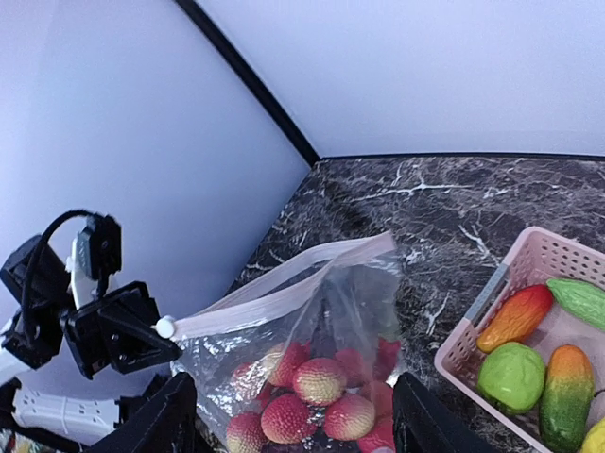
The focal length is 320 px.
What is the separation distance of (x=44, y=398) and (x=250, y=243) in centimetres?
59.5

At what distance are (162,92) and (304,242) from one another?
46.4cm

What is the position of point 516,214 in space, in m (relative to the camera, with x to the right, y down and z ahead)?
(0.350, -0.020, 0.426)

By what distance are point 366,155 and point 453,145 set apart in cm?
24.2

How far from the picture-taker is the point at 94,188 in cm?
56.8

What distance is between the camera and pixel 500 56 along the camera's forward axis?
15.46 inches

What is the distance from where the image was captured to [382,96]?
0.62 meters

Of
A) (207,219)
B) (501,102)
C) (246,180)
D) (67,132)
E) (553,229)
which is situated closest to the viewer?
(553,229)

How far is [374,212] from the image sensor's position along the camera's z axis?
0.62 meters

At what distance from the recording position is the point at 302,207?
784mm

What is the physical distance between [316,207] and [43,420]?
0.71m

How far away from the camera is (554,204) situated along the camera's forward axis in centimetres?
39.0

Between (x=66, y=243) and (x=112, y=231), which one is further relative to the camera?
(x=66, y=243)

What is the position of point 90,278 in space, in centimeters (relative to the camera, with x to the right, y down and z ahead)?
(-17.6, 4.5, 24.0)

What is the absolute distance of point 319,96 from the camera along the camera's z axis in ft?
2.35

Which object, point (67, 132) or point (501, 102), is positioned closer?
point (501, 102)

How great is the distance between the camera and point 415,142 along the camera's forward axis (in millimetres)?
663

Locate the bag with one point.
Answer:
[350, 283]

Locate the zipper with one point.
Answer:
(284,283)

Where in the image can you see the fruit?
(321, 377)
